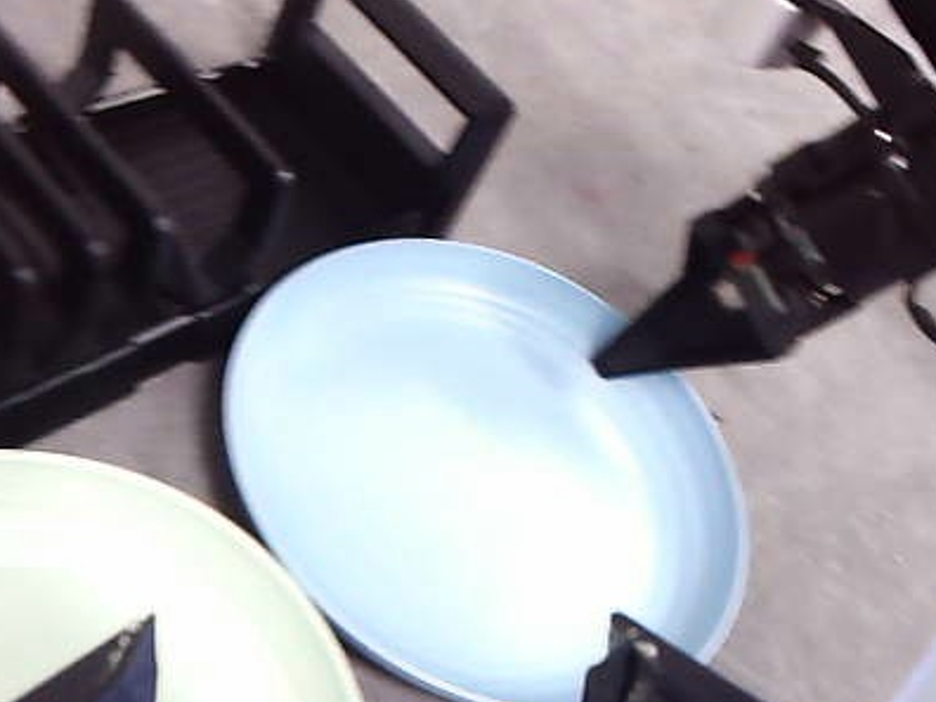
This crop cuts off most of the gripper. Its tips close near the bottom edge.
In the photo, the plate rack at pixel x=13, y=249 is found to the left of the gripper.
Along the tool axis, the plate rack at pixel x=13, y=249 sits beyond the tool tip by 19.3 centimetres.
